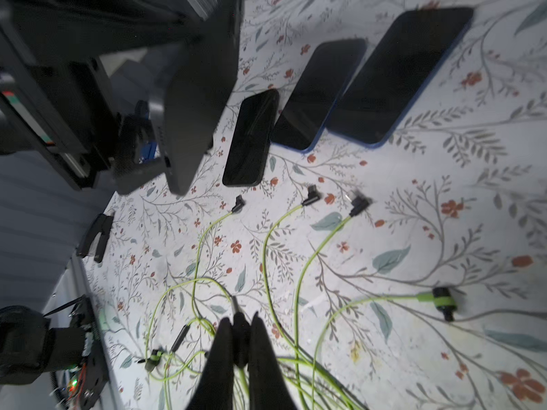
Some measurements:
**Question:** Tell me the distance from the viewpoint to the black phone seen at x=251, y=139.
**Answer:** 33.6 centimetres

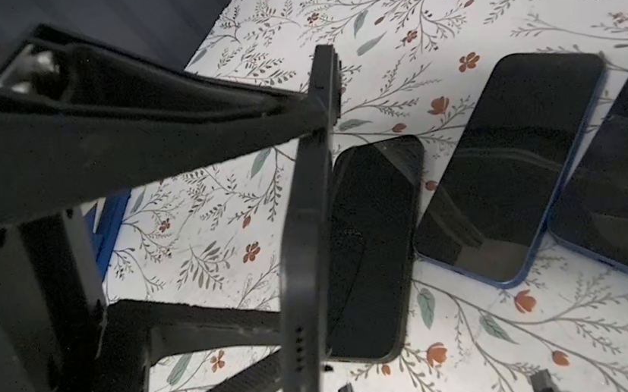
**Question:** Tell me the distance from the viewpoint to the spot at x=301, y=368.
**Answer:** 9.6 centimetres

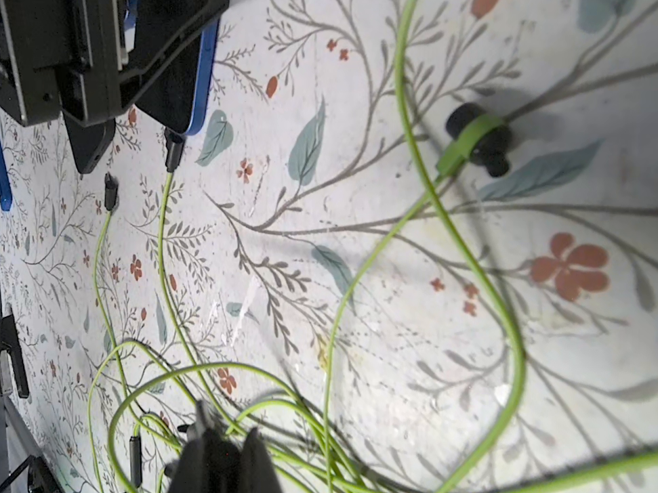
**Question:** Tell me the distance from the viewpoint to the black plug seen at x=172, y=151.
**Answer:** 23.3 centimetres

